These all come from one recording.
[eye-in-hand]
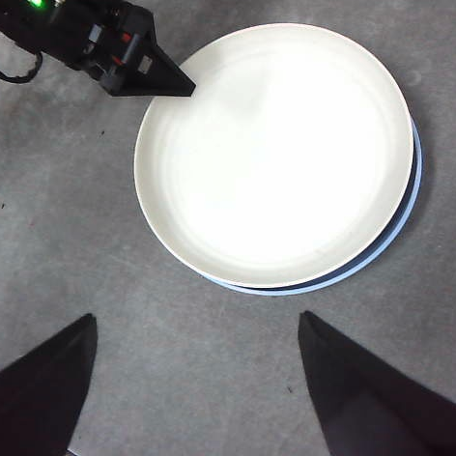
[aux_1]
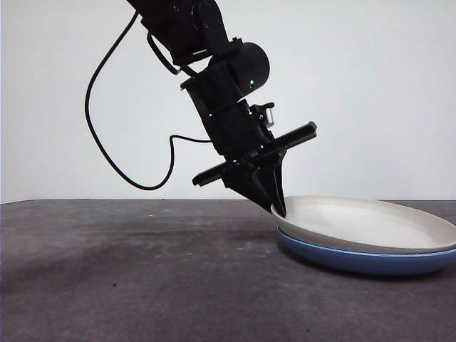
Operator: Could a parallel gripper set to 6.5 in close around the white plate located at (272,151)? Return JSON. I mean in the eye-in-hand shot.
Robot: {"value": false}
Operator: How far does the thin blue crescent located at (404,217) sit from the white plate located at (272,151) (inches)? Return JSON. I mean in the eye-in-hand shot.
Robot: {"value_in": 4.3}
